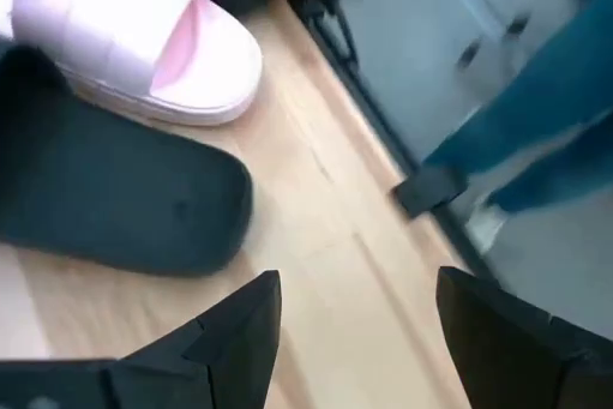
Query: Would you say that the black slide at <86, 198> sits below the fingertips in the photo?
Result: no
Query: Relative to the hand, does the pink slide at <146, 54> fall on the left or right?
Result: left
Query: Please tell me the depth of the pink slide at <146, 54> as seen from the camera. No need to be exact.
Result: roughly 21 centimeters
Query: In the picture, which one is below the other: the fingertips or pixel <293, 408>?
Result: pixel <293, 408>
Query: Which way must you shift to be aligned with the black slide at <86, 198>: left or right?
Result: left
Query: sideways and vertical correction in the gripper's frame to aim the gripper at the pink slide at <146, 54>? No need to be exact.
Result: left by 11 centimeters; up by 7 centimeters
